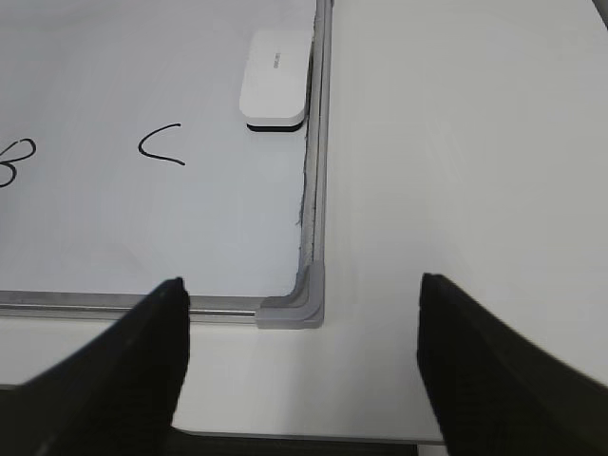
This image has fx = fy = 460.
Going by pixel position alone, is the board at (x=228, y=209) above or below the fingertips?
above

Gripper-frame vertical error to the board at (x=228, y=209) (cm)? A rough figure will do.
9 down

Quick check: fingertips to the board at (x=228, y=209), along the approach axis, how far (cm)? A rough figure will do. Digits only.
27

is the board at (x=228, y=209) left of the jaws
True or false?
true

